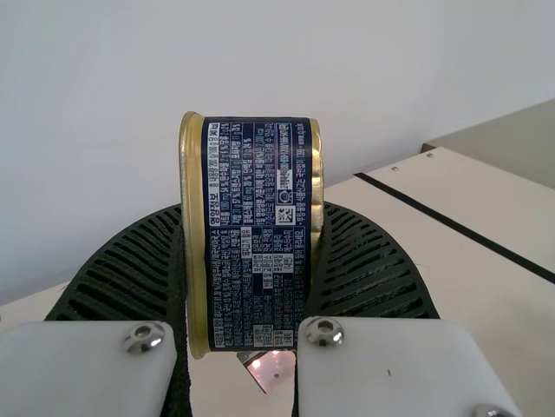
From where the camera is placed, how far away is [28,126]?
0.36m

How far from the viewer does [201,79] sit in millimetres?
444

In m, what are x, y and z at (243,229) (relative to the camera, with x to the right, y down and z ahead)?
(-0.011, 0.009, 0.110)

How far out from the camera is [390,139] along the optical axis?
769 mm

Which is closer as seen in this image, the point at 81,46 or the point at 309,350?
the point at 309,350

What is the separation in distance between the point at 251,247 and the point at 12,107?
14.39 inches

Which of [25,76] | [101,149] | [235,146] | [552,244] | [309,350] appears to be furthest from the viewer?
[552,244]

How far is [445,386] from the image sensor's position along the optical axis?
0.06 metres

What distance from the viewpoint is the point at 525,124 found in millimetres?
1060

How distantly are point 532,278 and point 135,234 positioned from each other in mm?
562

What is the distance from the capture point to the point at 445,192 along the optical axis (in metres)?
0.66

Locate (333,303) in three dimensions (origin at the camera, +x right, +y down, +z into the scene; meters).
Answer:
(0.014, 0.025, 0.084)

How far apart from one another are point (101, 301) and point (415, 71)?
2.527 ft

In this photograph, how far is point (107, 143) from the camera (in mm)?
411

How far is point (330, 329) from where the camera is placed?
6.8 centimetres

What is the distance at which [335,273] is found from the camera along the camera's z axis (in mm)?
93

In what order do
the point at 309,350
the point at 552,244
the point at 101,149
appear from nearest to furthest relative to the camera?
the point at 309,350 → the point at 101,149 → the point at 552,244

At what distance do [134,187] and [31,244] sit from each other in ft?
0.45

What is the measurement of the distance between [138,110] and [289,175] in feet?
1.21

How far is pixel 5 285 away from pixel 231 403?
1.055 feet

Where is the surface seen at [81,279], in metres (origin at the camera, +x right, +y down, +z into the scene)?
(-0.051, 0.020, 0.088)

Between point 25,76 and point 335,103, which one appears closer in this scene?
point 25,76
